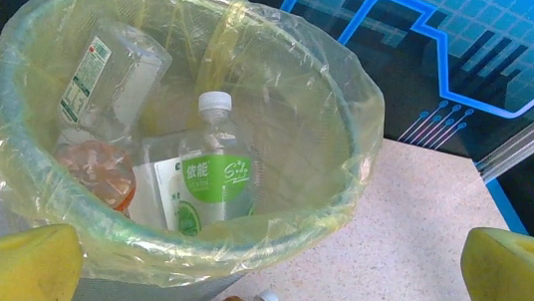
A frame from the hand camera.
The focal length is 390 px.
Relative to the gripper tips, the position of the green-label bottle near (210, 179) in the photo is higher.
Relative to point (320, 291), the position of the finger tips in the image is higher.
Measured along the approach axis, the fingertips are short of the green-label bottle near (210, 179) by 7.7 inches.
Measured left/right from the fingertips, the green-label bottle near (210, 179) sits 2.0 inches to the left.
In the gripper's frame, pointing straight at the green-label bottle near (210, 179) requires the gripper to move down.
